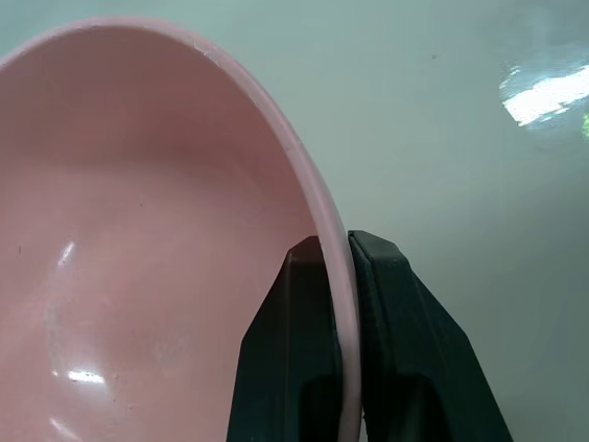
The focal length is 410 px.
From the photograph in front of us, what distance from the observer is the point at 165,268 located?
0.136 metres

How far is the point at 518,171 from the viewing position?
0.431 feet

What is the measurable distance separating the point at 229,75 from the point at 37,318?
0.399ft

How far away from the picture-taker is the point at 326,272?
0.232 feet

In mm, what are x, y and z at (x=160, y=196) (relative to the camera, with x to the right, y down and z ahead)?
(-44, -8, 135)

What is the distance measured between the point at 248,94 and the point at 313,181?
40 mm

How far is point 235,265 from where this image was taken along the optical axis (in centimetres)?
12.3

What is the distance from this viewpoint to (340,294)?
0.068 meters

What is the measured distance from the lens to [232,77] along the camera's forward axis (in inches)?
3.99

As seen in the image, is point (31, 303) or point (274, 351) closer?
point (274, 351)

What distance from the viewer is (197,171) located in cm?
12.6

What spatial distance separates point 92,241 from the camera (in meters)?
0.148

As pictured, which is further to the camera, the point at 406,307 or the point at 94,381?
the point at 94,381

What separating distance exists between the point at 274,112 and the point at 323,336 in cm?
4.9

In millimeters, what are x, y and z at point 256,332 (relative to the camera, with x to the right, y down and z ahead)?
(-6, 17, 64)

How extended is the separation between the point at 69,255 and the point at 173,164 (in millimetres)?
59

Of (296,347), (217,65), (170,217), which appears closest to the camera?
(296,347)

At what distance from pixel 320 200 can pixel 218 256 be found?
0.059m

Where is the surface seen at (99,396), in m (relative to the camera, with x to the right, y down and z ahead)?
(-0.068, 0.062, 0.144)

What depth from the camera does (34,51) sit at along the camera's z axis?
3.89 inches

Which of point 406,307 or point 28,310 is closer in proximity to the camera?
point 406,307

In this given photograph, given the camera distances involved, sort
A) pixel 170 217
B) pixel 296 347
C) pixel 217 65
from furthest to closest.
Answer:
pixel 170 217
pixel 217 65
pixel 296 347

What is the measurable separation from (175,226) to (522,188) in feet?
0.368
